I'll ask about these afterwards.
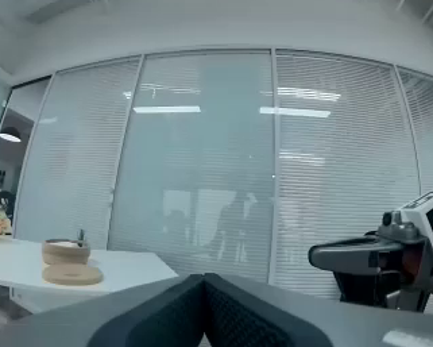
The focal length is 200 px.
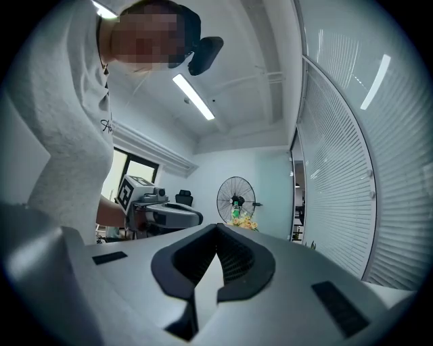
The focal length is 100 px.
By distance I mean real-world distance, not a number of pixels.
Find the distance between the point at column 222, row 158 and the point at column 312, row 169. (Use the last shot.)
around 2.31m
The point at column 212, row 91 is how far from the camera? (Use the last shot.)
around 2.05m
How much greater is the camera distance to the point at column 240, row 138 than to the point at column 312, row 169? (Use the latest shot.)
around 1.99m
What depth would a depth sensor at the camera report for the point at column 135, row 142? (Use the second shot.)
around 1.97m
